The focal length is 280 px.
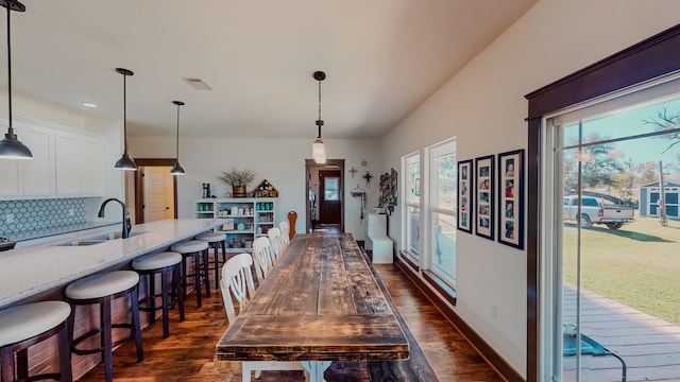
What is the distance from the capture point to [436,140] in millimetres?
3363

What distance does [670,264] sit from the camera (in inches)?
47.1

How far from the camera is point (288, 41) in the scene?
2158 mm

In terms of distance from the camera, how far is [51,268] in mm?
1720

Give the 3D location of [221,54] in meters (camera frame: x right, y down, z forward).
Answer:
(-1.00, -1.15, 2.37)

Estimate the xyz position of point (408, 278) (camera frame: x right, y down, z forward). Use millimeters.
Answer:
(1053, 1347, 4312)

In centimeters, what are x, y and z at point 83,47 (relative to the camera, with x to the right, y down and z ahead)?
(-207, -116, 226)

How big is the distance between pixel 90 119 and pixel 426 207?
214 inches

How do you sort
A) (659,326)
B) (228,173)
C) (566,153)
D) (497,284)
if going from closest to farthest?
(659,326)
(566,153)
(497,284)
(228,173)

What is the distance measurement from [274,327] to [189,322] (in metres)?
2.26

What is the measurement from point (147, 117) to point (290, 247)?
135 inches

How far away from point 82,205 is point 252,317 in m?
4.75

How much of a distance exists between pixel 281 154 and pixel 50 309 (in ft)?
16.5

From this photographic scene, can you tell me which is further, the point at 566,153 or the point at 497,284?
the point at 497,284

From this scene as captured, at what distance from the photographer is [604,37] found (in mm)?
1331

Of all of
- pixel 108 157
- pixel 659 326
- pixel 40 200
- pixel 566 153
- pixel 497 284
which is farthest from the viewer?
pixel 108 157

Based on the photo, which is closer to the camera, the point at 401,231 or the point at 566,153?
the point at 566,153

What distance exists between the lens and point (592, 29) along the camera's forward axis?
1.39 m

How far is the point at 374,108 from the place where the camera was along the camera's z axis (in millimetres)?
3982

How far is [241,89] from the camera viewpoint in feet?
10.5

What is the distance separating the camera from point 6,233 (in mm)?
3402

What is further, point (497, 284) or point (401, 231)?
point (401, 231)

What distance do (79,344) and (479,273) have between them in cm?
323
